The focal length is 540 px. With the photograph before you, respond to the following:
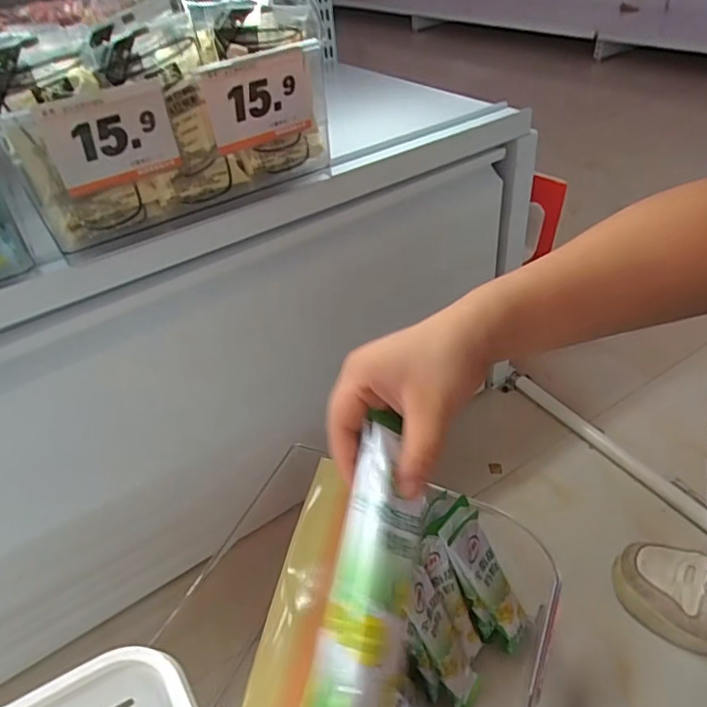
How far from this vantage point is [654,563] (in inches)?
21.25

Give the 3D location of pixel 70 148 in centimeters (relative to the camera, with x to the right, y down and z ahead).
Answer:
(-18.6, -13.4, 35.2)

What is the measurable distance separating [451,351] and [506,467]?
0.444 m

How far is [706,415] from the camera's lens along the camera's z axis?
2.349 feet

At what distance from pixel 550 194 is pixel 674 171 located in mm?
953

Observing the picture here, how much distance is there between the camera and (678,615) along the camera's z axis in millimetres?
508

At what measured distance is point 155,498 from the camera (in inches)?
21.07

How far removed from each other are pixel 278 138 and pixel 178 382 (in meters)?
0.236

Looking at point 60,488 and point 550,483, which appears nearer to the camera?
point 60,488

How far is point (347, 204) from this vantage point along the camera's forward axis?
1.638 feet

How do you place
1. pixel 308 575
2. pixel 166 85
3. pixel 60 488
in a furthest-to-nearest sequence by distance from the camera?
pixel 60 488, pixel 308 575, pixel 166 85

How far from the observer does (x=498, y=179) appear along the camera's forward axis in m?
0.581

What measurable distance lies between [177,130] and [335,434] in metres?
0.253

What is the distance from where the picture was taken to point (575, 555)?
595 mm

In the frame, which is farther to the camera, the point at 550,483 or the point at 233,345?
the point at 550,483

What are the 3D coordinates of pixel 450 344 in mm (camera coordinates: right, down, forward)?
(54, -5, 297)

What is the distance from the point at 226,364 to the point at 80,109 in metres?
0.242

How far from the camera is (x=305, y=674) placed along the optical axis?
39.3 cm

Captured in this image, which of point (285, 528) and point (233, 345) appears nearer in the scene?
point (233, 345)

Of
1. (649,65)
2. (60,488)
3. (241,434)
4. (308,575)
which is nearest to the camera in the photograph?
(308,575)

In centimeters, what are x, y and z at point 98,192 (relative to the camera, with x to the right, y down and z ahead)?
(-18.1, -11.4, 38.0)

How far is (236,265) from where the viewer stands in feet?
1.506

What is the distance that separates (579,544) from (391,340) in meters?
0.434
